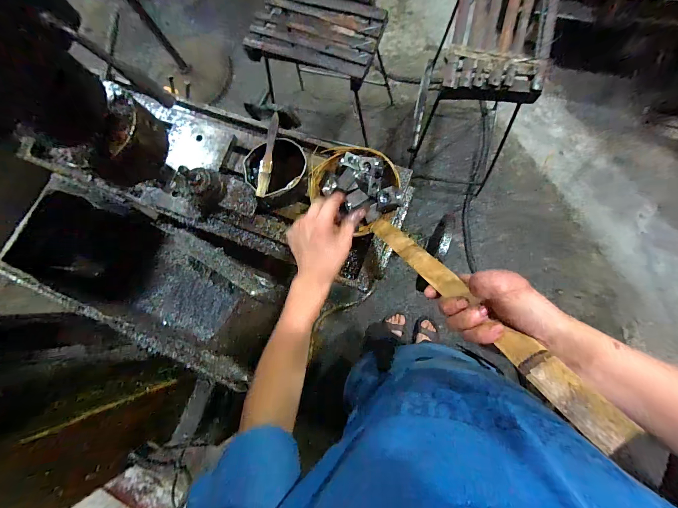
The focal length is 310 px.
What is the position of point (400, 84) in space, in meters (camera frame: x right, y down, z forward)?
(0.303, -0.839, 1.526)

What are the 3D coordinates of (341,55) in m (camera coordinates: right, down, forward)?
(0.008, -0.615, 0.954)

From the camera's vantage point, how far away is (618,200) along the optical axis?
1.36 m

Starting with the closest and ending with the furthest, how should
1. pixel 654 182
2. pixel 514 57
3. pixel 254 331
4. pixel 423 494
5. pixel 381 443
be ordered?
pixel 423 494 → pixel 381 443 → pixel 254 331 → pixel 514 57 → pixel 654 182

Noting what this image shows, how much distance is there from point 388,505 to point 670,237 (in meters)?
1.75

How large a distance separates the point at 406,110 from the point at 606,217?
100.0cm

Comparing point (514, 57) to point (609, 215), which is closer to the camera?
point (514, 57)

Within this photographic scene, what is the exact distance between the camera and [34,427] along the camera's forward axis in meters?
0.38

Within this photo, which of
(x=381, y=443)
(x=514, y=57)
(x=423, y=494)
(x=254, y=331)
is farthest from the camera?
(x=514, y=57)

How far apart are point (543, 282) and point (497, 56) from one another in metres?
1.03

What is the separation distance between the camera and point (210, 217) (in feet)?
1.91

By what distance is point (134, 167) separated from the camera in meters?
0.43

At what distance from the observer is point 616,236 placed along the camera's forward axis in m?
1.29

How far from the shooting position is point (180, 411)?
64.8 cm

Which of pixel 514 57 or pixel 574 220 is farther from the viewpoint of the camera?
pixel 574 220

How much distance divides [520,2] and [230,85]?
147.2 centimetres

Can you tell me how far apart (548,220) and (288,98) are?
1344mm

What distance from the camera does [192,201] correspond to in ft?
1.86

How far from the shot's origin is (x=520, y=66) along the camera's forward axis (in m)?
0.77

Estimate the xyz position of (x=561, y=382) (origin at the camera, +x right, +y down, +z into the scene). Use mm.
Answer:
(166, 96, 230)

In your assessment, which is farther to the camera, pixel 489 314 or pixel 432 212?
pixel 432 212

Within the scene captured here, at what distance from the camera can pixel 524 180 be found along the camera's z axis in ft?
4.54

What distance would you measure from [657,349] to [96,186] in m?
1.98
